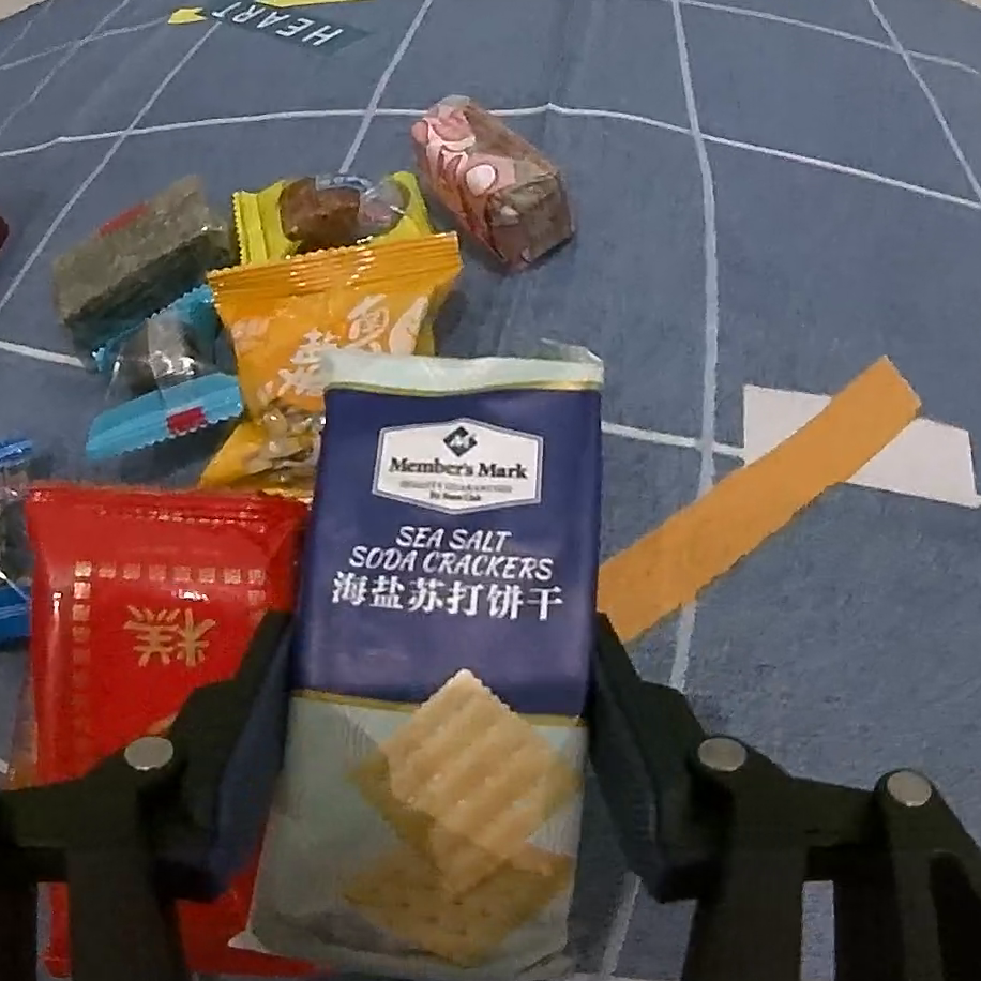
1. If a sideways scanning beam hits the red packet seen at <151, 598> after the navy soda cracker pack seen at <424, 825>, is it travelling toward the left or right?
Left
2. When shrinking the frame from the left edge only, which survives the crop longest, the orange strip or the red packet seen at <151, 598>?
The orange strip
3. Which side should I shove the orange strip from, right or left, so it slides out of the frame across the more distant side edge?
Right
4. If the two were slid sideways, each keeping its distance from the camera, until they overlapped in the picture, which of the orange strip or the navy soda cracker pack would be partly hidden?
The orange strip
5. If the navy soda cracker pack and the orange strip were lined up directly in front of the lens without changing how far each is from it, which would stay fully visible, the orange strip or the navy soda cracker pack?
The navy soda cracker pack
6. If the photo is rotated 90 degrees clockwise, which ends up farther left: the orange strip or the navy soda cracker pack?
The navy soda cracker pack
